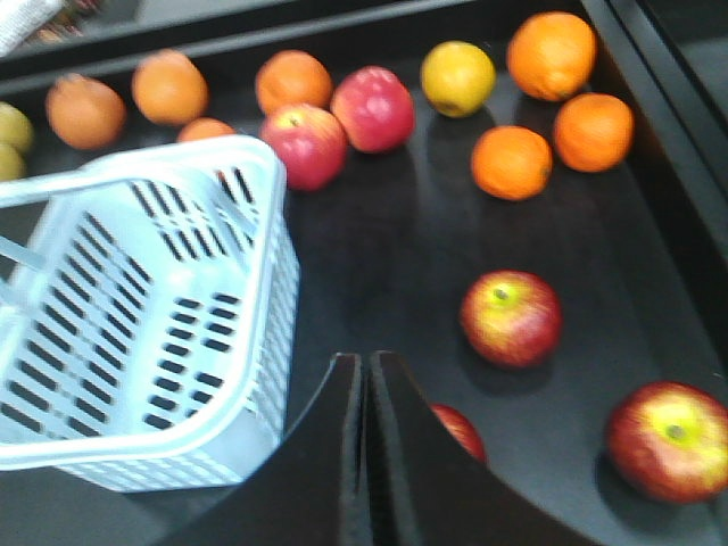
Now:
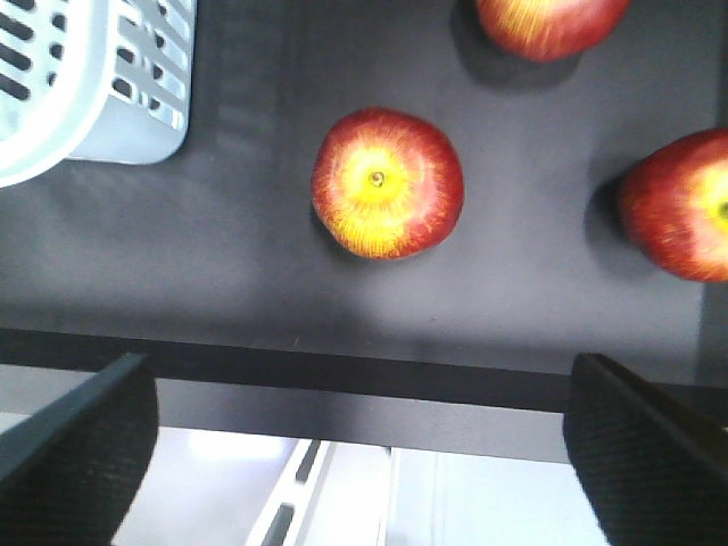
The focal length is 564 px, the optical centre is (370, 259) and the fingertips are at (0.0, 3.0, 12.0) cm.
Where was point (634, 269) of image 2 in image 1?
[650, 518]
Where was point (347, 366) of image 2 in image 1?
out of view
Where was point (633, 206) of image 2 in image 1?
[610, 446]
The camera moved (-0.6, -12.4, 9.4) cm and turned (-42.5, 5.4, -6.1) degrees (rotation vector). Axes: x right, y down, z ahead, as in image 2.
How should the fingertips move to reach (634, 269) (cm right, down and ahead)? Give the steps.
Same point in image 1: (650, 518)
Lens distortion: small
With the camera's turn undone = (650, 518) rotated by (42.5, -5.4, 6.1) degrees = (567, 100)
Parallax in y = 100 - 269 = -169 px
Pixels from centre = 100 - 259 = -159 px
Depth = (focal length * move down - pixels from centre * move ahead) / parallax = (564 * (-12.4) - (-159) * 9.4) / (-169) = (-6993.6 - (-1494.6)) / (-169) = -5499 / (-169) = 32.5 cm
Right of the camera ≈ 15.0 cm
Down from the camera ≈ 0.5 cm
From the fingertips = (right, down, depth) - fingertips = (15.0, 0.5, 32.5) - (0.0, 3.0, 12.0) = (15.0, -2.5, 20.5) cm
Would the fingertips close on that exact spot? no
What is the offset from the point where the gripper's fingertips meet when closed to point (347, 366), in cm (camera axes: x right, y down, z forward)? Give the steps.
Same point in image 1: out of view, so can't triangulate
Depth by eye ≈ 31.7 cm
Right of the camera = (x - centre x) * depth / focal length = (347 - 370) * 31.7 / 564 = -1.3 cm
Down from the camera = (y - centre y) * depth / focal length = (366 - 259) * 31.7 / 564 = 6.0 cm
From the fingertips = (right, down, depth) - fingertips = (-1.3, 6.0, 31.7) - (0.0, 3.0, 12.0) = (-1.3, 3.0, 19.7) cm
Would the fingertips close on that exact spot? no
